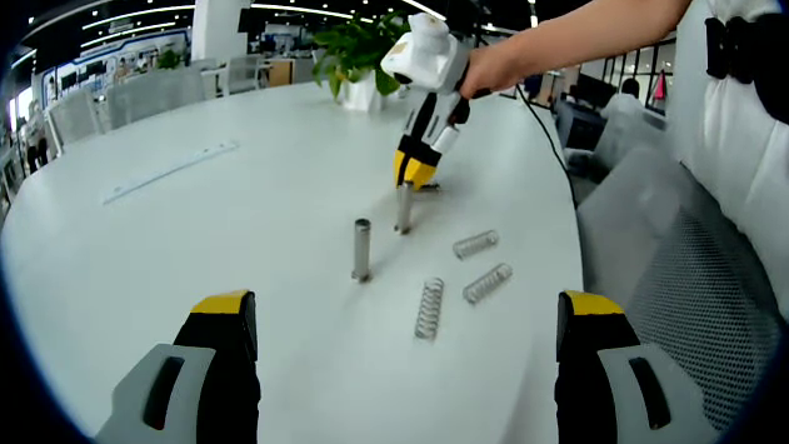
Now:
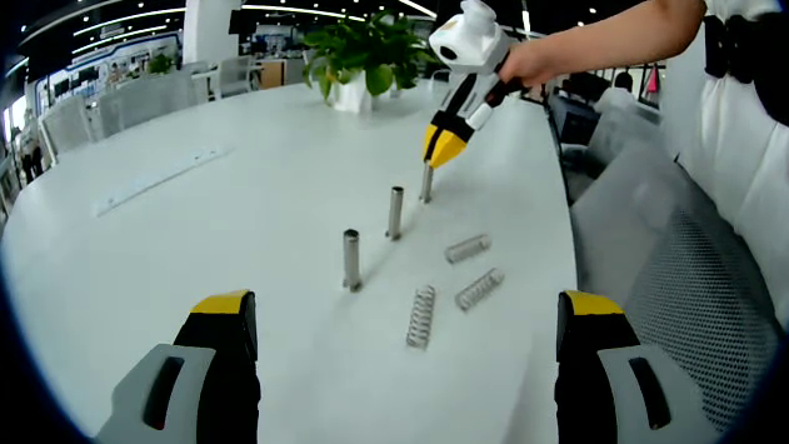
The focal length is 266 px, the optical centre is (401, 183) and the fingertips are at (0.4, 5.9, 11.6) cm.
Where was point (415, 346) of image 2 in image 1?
[423, 338]
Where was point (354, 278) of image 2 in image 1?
[363, 269]
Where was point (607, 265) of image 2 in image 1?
[612, 266]
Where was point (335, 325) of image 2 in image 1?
[343, 318]
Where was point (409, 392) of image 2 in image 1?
[416, 384]
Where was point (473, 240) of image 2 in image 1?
[481, 236]
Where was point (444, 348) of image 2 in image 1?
[451, 341]
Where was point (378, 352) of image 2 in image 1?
[384, 345]
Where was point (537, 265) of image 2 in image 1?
[543, 263]
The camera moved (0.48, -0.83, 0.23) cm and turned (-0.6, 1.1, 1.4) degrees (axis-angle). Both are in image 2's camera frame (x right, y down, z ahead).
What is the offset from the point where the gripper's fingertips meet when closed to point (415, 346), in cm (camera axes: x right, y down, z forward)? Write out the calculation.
Same point in image 1: (423, 338)
Lens distortion: too large to triangulate
Depth by eye ~ 16.7 cm
Right of the camera ~ 1.0 cm
Down from the camera ~ 11.9 cm
From the fingertips = (right, down, depth) - fingertips = (1.0, 11.9, 16.7) - (0.4, 5.9, 11.6) = (0.6, 6.0, 5.1) cm
Would the fingertips close on that exact spot? no
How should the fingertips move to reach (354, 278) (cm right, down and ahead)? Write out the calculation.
Same point in image 1: (363, 269)
Lens distortion: too large to triangulate
Depth by eye ~ 20.1 cm
Right of the camera ~ -3.7 cm
Down from the camera ~ 7.6 cm
From the fingertips = (right, down, depth) - fingertips = (-3.7, 7.6, 20.1) - (0.4, 5.9, 11.6) = (-4.1, 1.7, 8.5) cm
Would the fingertips close on that exact spot? no
